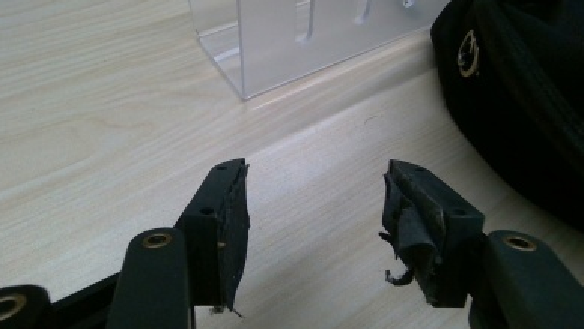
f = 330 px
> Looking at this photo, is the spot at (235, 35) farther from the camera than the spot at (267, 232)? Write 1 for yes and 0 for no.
1
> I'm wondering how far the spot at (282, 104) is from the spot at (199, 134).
49 mm.
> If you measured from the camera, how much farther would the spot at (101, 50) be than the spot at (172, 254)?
137 mm.
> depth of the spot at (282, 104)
186 mm.
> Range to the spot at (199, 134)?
170 mm.
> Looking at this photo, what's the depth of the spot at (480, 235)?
72 mm.
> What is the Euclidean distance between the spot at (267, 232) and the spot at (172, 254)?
83 mm.
